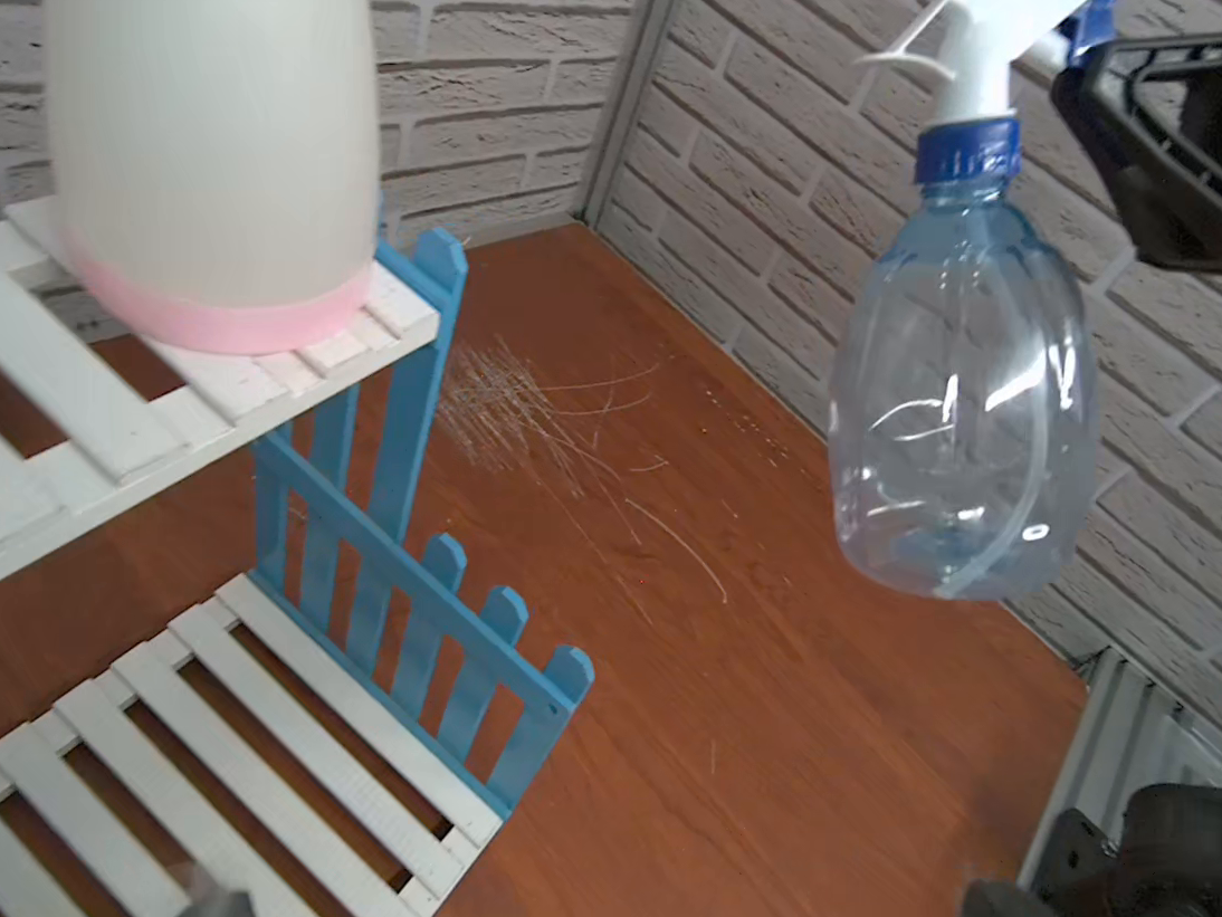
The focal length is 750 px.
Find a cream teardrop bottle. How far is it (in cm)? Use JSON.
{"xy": [210, 73], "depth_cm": 17.2}
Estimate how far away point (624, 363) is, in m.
0.764
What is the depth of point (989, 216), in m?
0.247
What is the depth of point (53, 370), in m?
0.195
